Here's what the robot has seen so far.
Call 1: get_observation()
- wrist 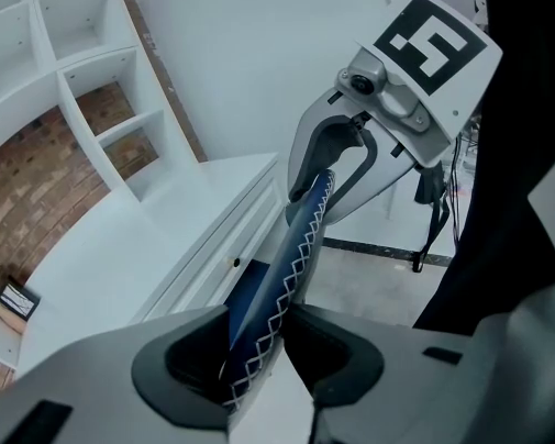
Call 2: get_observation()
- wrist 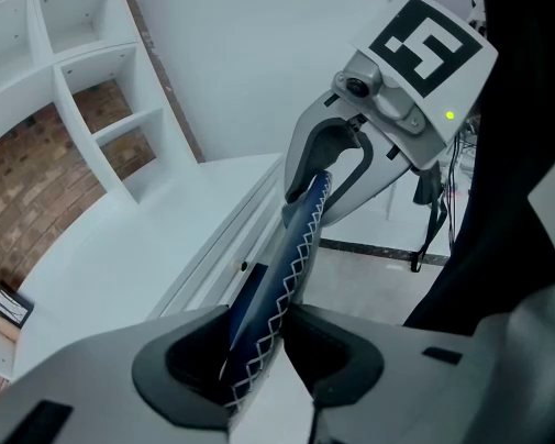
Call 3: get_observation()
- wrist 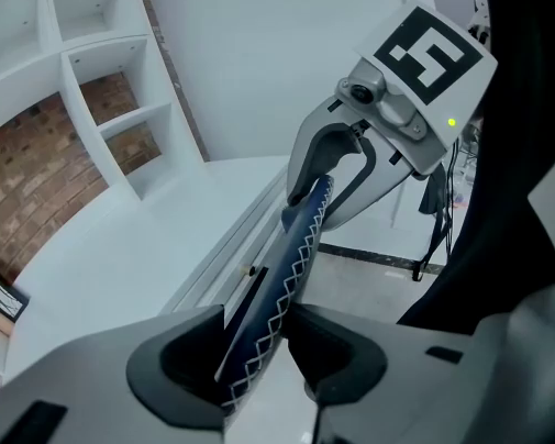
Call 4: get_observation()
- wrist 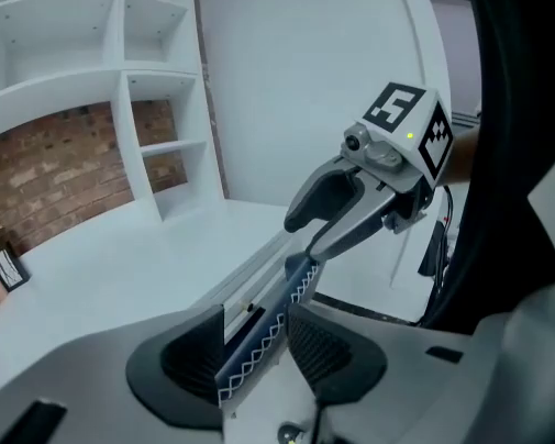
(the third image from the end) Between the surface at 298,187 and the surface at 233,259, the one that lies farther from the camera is the surface at 233,259.
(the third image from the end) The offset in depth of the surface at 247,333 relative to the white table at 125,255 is -160 mm.
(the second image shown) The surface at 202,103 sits 722 mm from the camera.
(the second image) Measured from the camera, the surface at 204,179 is 437 mm away.
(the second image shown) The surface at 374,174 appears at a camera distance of 120 mm.
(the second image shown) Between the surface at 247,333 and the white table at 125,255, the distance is 330 mm.
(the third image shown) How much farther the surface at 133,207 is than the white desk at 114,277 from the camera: 190 mm.
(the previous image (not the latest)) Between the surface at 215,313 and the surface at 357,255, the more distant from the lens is the surface at 357,255.
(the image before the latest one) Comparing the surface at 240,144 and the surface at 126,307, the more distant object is the surface at 240,144.
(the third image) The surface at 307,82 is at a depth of 539 mm.
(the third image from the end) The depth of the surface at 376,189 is 122 mm.
